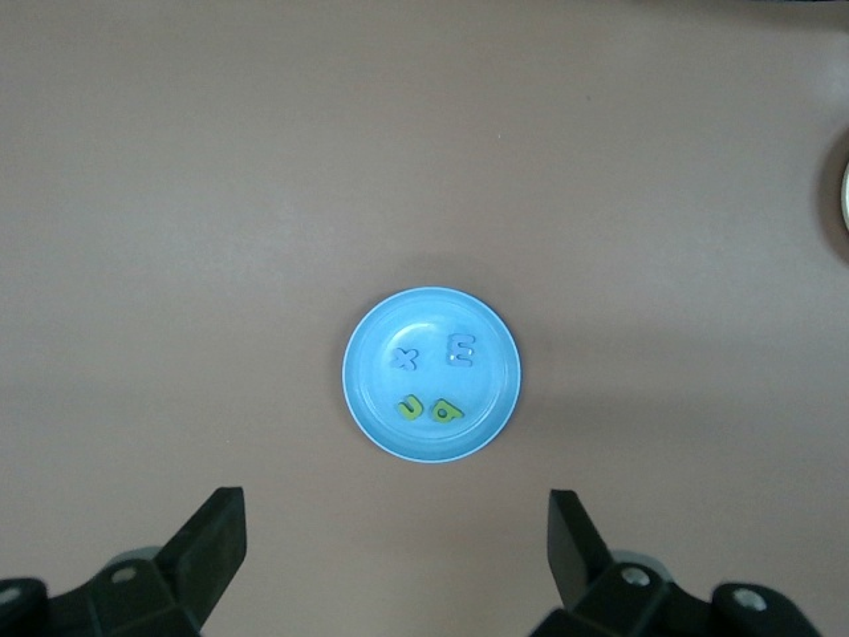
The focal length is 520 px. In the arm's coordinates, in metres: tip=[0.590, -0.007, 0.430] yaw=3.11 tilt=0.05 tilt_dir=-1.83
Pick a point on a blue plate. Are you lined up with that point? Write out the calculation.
Blue plate: pixel (433, 304)
Going straight down, the gripper lands at: (416, 364)
Error right in the picture ~ 0.021 m
Error up in the picture ~ 0.070 m
Picture right, in the arm's axes = (cos(yaw), sin(yaw)) = (cos(3.11), sin(3.11)) = (-1.000, 0.032)
Picture up, in the arm's axes = (-sin(yaw), cos(yaw)) = (-0.032, -1.000)
Move = error right * picture right + error up * picture up = 0.021 * (-1.000, 0.032) + 0.070 * (-0.032, -1.000) = (-0.023, -0.069) m
New position = tip + move = (0.590, -0.007) + (-0.023, -0.069) = (0.567, -0.076) m
Distance to move = sqrt((-0.023)**2 + (-0.069)**2) = 0.073 m
Lined up (within 0.02 m)? 0.073 >= 0.02, so no
